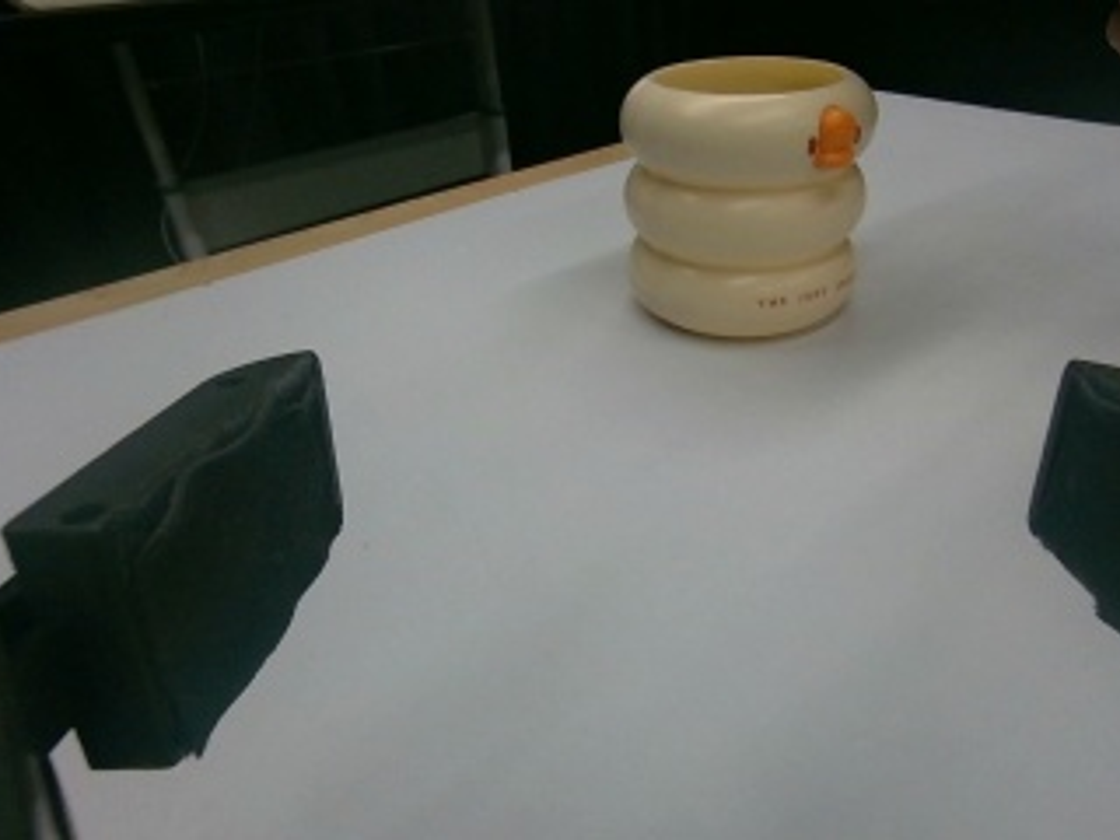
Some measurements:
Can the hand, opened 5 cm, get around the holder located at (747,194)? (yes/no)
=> no
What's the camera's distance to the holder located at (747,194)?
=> 29.1 cm
